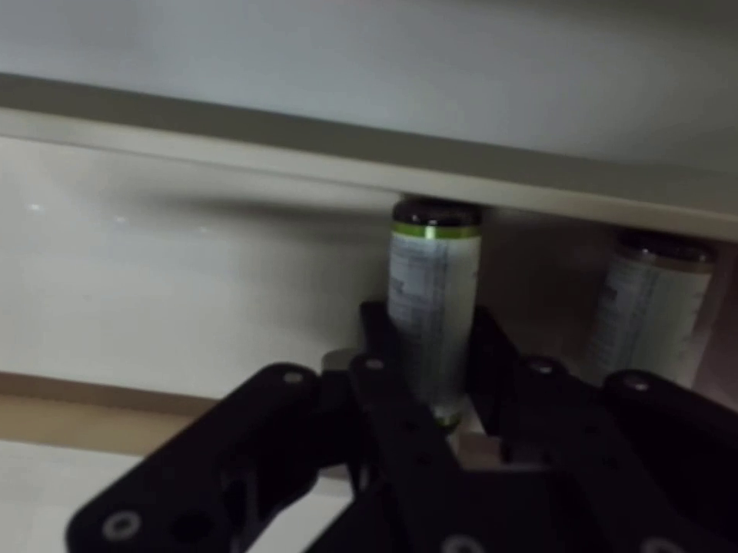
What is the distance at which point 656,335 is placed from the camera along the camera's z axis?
0.507 feet

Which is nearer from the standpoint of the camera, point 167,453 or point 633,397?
point 167,453

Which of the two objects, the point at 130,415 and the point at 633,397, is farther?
the point at 130,415

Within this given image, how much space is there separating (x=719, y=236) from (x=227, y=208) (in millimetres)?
128

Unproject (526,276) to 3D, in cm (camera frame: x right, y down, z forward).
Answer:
(4.7, 0.0, 17.4)

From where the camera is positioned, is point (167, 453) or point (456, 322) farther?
point (456, 322)

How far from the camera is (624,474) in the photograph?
3.51 inches

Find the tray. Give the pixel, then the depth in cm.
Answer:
(138, 140), 13.5 cm

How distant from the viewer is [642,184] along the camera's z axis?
169 millimetres

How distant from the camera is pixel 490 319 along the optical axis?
0.158m

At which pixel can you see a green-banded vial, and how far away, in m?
[434, 315], 0.150 m

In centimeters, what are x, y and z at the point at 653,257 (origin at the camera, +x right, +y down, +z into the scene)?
(7.3, -0.5, 15.2)

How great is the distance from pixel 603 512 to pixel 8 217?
16.2cm

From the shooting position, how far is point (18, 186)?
6.01 inches

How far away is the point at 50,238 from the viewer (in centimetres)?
15.7

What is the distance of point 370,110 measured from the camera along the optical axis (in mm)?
159

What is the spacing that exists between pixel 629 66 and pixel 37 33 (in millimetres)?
161

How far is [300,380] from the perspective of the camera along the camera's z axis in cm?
11.8
